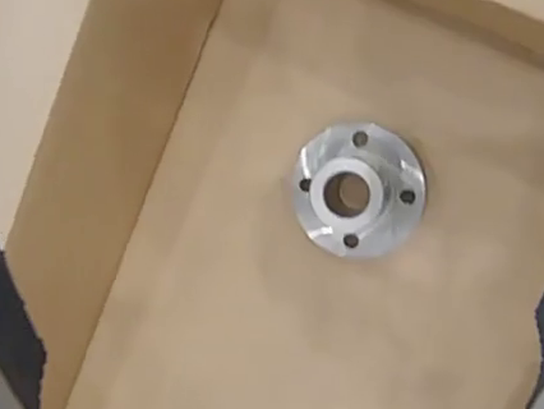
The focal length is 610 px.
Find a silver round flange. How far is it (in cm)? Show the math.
Position in the image: (359, 179)
Edge pixels: (291, 190), (425, 190)
Size in the image = 425 - 291 = 134 px
True size ≈ 5.5 cm
Distance from the camera = focal length * true size / size in the image = 610 * 5.5 / 134 = 25.0 cm
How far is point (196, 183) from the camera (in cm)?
28.7
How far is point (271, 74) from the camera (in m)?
0.266
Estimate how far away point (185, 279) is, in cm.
29.4
